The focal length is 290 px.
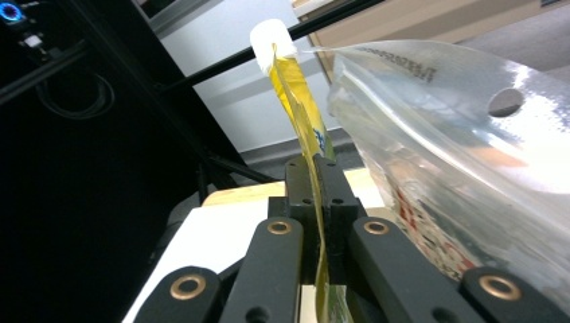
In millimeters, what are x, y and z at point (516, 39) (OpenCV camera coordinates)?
(1192, -625, 1478)

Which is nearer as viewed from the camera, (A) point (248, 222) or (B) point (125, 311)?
(A) point (248, 222)

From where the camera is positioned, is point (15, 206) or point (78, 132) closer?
point (15, 206)

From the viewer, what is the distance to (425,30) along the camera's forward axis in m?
1.146

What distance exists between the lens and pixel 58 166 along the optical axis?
1.159m

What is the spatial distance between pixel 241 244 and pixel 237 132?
132.8cm

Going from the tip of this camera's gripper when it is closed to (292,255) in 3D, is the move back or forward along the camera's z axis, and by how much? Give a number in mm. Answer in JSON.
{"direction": "back", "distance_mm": 50}

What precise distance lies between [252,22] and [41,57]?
83.8cm

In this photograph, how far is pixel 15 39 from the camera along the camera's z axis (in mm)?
1062

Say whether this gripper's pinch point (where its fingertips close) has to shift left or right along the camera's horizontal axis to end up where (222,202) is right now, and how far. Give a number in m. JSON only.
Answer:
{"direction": "left", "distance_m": 0.134}

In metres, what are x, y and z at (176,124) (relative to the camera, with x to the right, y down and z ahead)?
(-0.516, -0.182, 1.408)

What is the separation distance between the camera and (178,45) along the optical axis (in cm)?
144.1

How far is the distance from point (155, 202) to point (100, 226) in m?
0.281

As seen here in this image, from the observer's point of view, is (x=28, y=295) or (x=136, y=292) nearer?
(x=28, y=295)

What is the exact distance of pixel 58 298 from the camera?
1.129 metres

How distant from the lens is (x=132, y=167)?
4.556 feet

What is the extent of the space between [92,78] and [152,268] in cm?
95.6

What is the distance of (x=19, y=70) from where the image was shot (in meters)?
1.074

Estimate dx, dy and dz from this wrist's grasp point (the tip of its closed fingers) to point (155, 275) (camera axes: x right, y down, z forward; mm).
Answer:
(-236, 191, 400)

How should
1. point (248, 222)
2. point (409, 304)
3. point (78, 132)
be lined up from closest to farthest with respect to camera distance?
point (409, 304) < point (248, 222) < point (78, 132)

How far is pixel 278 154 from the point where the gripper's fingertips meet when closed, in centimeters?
165.6

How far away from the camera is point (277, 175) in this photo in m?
1.639

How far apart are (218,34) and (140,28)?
1.100 feet

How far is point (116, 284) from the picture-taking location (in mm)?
1332

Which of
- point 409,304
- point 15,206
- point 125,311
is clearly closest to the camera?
point 409,304

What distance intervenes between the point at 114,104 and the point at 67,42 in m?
0.287

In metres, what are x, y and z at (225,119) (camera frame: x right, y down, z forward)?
(-0.339, -0.249, 1.693)
